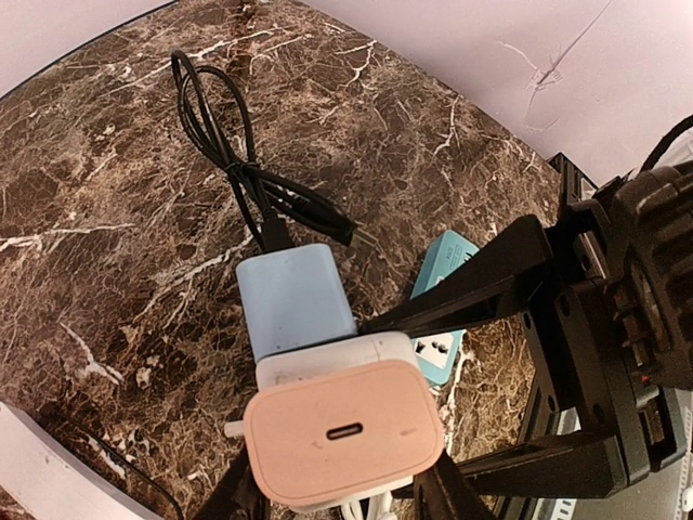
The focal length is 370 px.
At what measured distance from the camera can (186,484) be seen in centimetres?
22.0

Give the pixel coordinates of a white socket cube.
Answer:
[326,355]

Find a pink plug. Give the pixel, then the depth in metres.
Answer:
(344, 434), 0.075 metres

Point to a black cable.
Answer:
[250,163]

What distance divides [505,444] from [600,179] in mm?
603

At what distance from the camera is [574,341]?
0.108m

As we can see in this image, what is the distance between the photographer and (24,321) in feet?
0.734

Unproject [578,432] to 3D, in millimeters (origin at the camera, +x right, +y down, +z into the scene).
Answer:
(84, 60, 102)

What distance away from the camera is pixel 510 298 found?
0.473ft

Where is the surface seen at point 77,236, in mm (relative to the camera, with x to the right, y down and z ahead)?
(-226, -22, 269)

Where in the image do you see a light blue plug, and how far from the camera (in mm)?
(295, 298), 143 mm

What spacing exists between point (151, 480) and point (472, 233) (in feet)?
1.348

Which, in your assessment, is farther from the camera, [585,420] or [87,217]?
[87,217]

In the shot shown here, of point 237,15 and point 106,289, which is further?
point 237,15

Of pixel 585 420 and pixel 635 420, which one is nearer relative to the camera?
pixel 635 420

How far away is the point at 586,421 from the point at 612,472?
3.0 cm

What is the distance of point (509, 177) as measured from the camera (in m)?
0.510

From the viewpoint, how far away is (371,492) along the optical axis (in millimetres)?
71

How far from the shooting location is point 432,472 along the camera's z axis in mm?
79

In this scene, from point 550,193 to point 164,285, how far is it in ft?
1.877

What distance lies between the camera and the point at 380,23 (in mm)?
601
